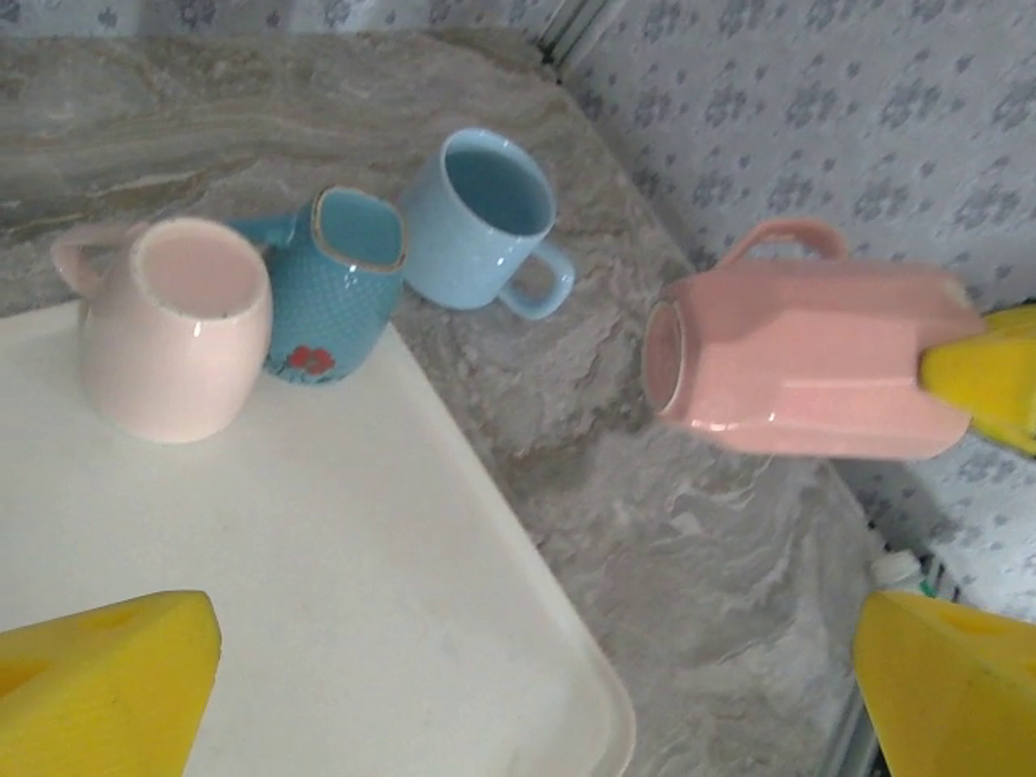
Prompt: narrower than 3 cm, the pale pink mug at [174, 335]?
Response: nope

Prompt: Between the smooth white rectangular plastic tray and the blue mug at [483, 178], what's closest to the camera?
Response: the smooth white rectangular plastic tray

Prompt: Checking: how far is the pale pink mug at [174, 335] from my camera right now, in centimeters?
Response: around 25.6 cm

